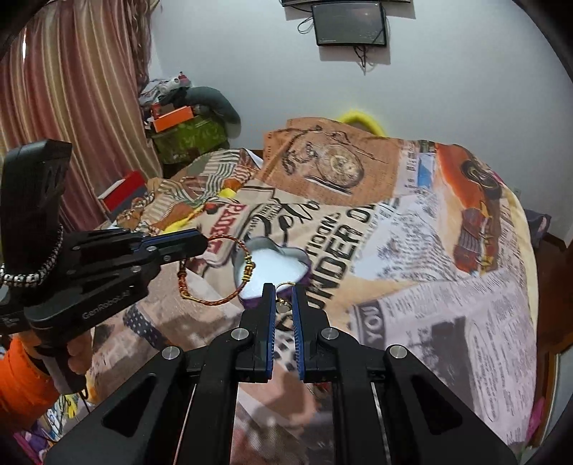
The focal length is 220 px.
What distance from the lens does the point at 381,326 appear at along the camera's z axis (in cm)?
18.7

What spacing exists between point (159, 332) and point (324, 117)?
1434 millimetres

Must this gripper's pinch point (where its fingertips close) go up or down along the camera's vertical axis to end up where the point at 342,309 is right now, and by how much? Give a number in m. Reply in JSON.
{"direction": "down", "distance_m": 0.045}

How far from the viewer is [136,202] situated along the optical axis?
2.725 feet

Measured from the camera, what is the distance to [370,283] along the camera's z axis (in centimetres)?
25.8

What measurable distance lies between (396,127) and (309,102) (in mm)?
579

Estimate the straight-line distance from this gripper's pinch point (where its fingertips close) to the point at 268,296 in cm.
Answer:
2.5

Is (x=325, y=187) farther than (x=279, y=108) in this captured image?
No

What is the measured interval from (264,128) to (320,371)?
169.3 cm

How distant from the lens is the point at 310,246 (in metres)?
0.323

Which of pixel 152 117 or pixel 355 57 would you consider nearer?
pixel 355 57

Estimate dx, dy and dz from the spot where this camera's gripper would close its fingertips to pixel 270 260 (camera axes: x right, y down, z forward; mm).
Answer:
(-13, -4, 162)

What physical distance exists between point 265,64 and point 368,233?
1428mm

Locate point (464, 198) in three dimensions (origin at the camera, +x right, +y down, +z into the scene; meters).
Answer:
(0.456, -0.093, 0.397)

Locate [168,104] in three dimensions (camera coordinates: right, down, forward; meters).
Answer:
(-0.771, -0.914, 1.195)

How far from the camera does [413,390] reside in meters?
0.045

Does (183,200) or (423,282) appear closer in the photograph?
(423,282)

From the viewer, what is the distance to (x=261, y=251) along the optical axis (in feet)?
1.004

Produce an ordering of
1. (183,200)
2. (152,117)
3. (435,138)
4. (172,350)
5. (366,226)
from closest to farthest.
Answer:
(172,350), (366,226), (183,200), (435,138), (152,117)

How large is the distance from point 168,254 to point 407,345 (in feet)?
0.756

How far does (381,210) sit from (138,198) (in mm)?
963

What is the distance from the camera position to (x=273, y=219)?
1.248ft

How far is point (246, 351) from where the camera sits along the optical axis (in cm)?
7.2

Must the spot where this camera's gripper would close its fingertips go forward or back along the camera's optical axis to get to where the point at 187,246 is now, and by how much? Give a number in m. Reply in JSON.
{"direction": "forward", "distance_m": 0.032}

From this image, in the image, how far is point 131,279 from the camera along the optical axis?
4.02 inches

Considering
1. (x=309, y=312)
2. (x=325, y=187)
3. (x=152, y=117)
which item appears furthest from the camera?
(x=152, y=117)

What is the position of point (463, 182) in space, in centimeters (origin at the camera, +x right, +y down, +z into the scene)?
(49.0, -14.3, 42.4)
